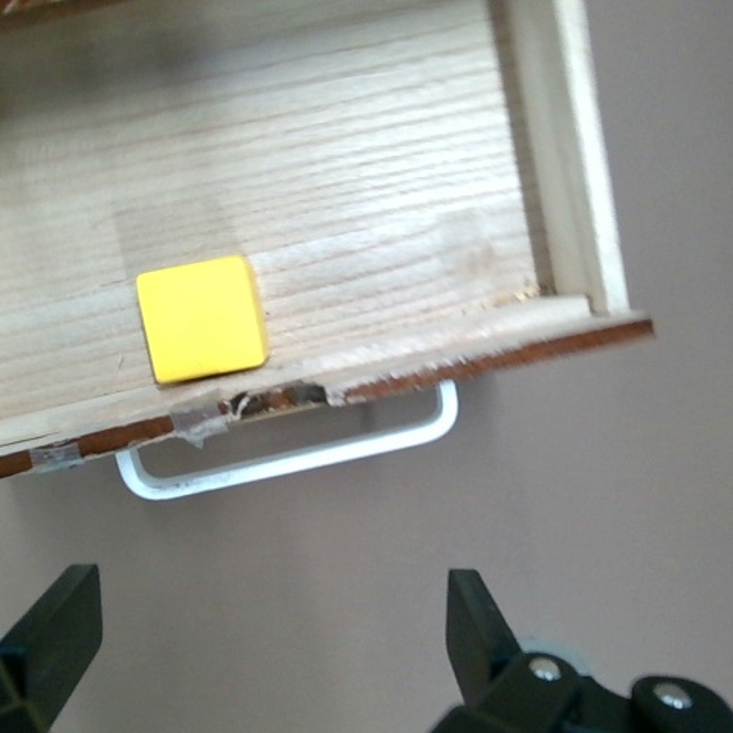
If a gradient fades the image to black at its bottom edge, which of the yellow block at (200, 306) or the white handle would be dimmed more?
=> The white handle.
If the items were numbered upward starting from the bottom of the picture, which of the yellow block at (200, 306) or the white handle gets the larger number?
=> The yellow block.
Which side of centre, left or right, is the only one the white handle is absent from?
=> Right.
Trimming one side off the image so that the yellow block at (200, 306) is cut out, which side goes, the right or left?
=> Left.
